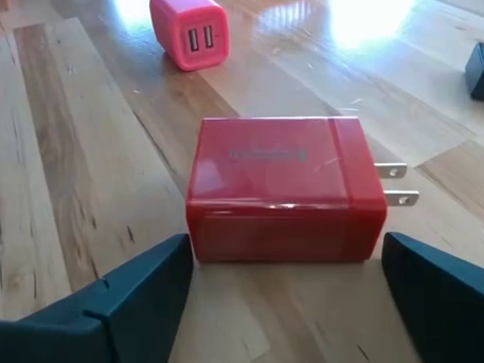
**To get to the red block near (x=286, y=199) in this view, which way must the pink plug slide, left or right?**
right

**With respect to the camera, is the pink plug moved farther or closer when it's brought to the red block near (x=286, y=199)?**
closer

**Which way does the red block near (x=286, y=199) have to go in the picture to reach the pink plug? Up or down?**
up

